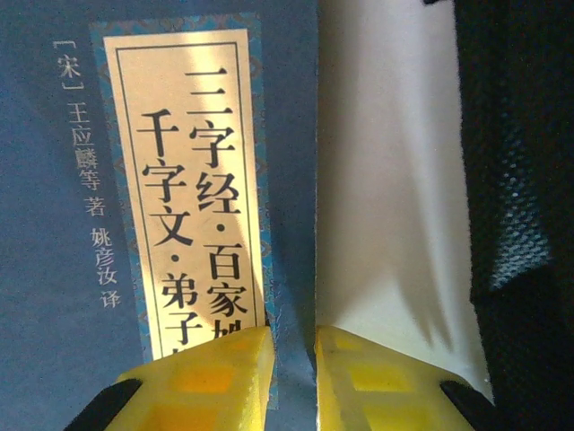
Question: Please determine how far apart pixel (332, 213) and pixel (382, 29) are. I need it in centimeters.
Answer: Roughly 3.9 centimeters in a straight line.

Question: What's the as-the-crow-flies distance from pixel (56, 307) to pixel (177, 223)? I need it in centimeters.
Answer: I get 4.1 centimeters.

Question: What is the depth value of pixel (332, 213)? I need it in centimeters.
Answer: It's about 8.3 centimeters away.

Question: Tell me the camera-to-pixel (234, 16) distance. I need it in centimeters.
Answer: I'd estimate 6.3 centimeters.

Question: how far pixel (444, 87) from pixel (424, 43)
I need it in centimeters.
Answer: Approximately 0.9 centimeters.

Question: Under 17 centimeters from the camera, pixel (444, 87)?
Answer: Yes

